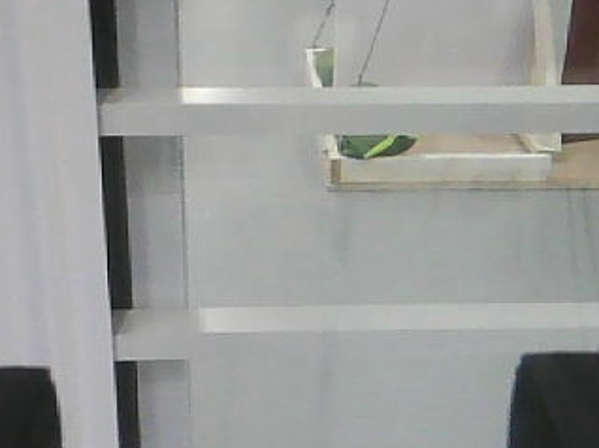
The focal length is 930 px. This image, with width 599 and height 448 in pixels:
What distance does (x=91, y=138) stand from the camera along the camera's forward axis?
0.284 metres

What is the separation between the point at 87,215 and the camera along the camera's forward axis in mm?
291

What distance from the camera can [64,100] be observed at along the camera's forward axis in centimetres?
27.3

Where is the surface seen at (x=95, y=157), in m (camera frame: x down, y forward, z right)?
(-0.021, 0.286, -0.063)

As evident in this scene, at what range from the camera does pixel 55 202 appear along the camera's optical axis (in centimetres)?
28.6

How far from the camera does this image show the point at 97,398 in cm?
30.5

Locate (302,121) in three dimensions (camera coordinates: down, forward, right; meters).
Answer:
(-0.032, 0.284, 0.001)

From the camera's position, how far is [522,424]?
11.1cm

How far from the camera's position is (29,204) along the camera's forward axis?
27.7 cm

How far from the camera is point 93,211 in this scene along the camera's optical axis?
0.291 metres
